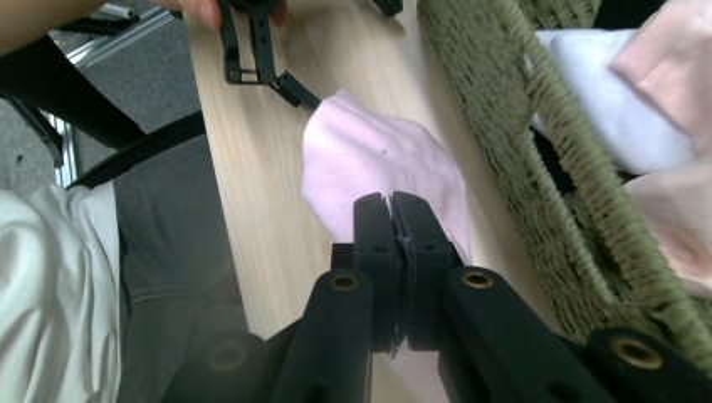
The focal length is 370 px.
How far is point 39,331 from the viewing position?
28.2 centimetres

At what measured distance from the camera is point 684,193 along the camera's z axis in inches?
6.72

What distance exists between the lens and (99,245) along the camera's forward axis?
0.362m

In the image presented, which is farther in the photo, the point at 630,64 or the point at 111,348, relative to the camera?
the point at 111,348

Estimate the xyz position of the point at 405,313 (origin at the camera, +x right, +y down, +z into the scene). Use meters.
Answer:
(0.012, 0.026, 0.084)

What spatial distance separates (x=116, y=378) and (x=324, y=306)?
35.3 centimetres

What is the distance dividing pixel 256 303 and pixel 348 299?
0.213 metres

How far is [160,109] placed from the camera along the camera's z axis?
1.208 metres

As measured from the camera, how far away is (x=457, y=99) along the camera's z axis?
0.254m

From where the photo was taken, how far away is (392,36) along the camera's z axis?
0.283 meters

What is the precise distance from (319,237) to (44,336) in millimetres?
233

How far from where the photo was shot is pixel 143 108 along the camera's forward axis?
1228 mm

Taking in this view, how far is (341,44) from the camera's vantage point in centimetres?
29.3

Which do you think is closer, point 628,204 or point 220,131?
point 628,204

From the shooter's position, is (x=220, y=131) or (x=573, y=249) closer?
(x=573, y=249)

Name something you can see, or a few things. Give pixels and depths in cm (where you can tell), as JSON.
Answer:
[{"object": "basket", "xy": [519, 133], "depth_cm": 17.0}, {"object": "pink cloth", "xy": [378, 158]}]

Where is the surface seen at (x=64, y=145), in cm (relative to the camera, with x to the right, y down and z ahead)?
(-101.5, -19.5, 126.4)

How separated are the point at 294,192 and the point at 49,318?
22.5 cm
